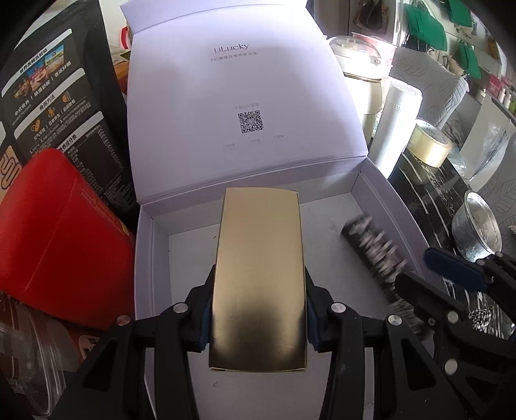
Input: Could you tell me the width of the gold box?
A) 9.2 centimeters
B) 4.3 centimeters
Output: B)
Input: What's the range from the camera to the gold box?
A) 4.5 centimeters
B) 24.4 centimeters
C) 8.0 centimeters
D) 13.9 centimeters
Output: C)
